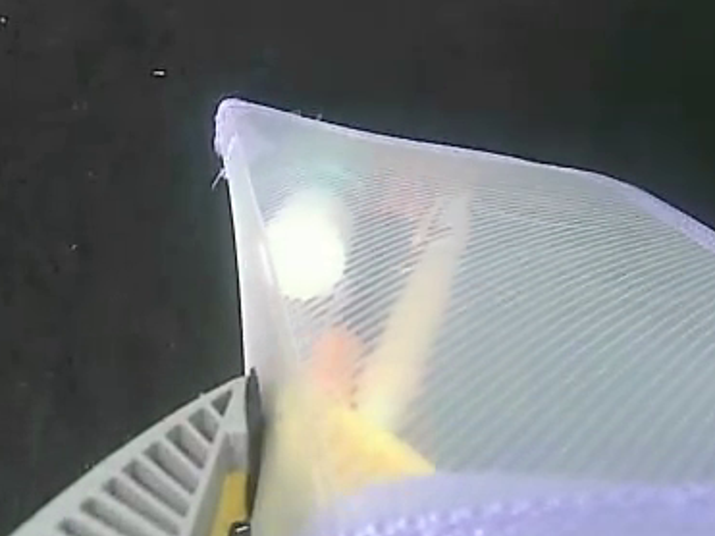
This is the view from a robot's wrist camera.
Question: is the pouch @ 567,355 closer than 29 cm to the camera
Return a boolean.
Answer: true

Question: The pouch @ 567,355 is how far from the point at 565,35? Reply in plain English.
Answer: approx 12.4 cm

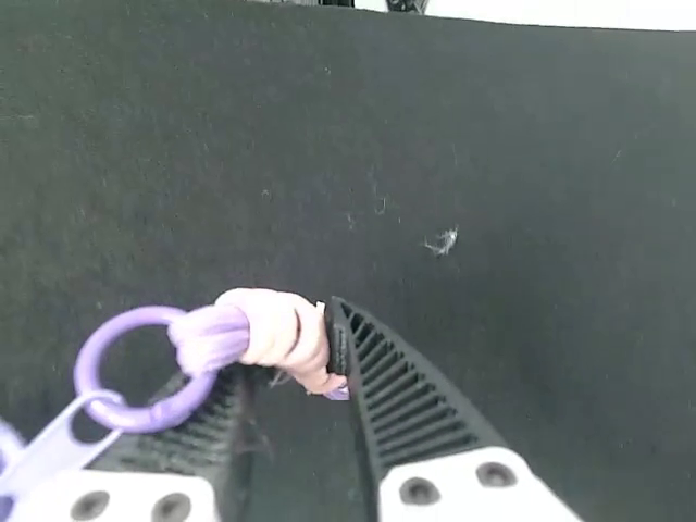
Question: is the point at 38,260 closer than 40 cm to the camera
Return a boolean.
Answer: true

Question: The point at 622,450 is how far from the point at 586,52? Reply in plain English.
Answer: approx 30.2 cm

